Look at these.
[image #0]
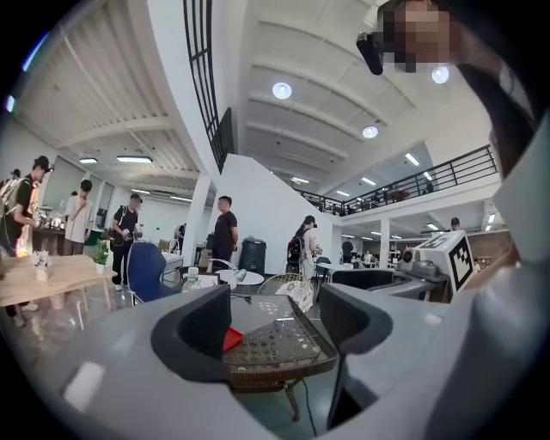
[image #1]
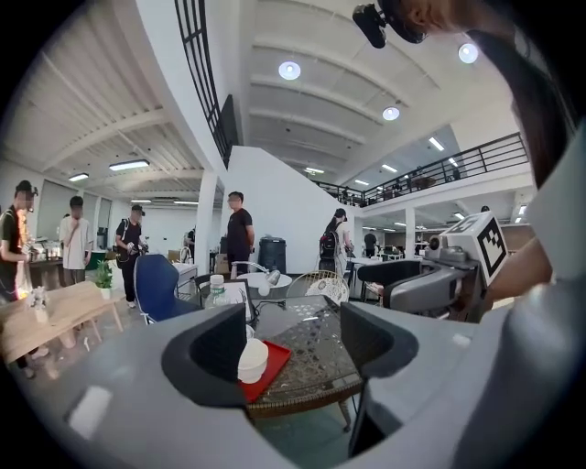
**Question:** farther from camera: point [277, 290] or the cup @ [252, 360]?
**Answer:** point [277, 290]

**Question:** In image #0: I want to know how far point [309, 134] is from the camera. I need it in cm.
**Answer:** approximately 471 centimetres

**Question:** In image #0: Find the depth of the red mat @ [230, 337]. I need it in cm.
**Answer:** approximately 38 centimetres

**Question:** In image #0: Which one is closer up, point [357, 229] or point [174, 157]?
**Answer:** point [174, 157]

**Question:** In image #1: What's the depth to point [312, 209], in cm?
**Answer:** approximately 390 centimetres

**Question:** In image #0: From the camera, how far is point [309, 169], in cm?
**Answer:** approximately 644 centimetres

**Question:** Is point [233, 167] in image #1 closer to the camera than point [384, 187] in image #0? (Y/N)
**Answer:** Y

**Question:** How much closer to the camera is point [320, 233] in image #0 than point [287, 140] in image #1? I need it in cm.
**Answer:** 98 centimetres

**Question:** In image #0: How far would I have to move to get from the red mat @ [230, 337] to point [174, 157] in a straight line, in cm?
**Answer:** approximately 374 centimetres

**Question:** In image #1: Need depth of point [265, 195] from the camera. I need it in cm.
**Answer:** approximately 354 centimetres

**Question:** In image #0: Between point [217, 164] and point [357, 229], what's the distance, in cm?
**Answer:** approximately 627 centimetres

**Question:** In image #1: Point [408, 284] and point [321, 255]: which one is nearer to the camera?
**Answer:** point [408, 284]

